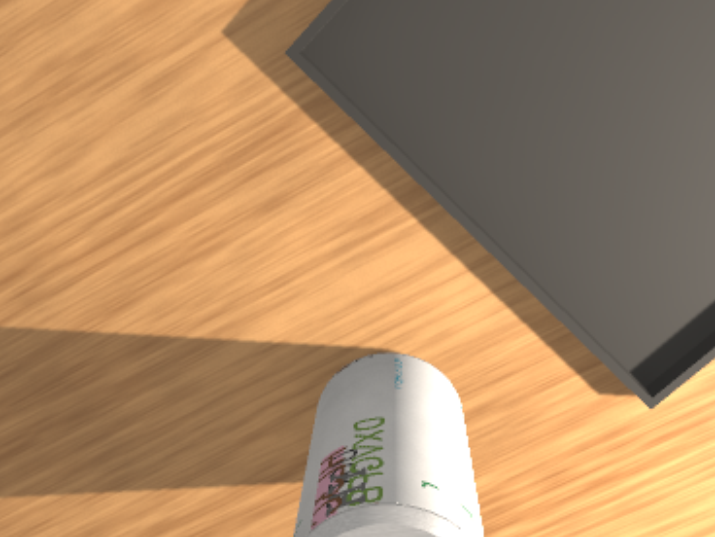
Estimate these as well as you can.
The distance between the lens and the can at pixel (391,502) is 24.7 cm.
Of the tray at pixel (663,109) and the surface at (508,450), the shallower in depth is the tray at pixel (663,109).
The camera's distance to the surface at (578,253) is greater than its distance to the surface at (416,477) by 7.6 cm.
The distance from the camera to the surface at (70,392) comes out to 37.2 cm.
The distance from the camera to the surface at (649,203) is 33.1 cm.
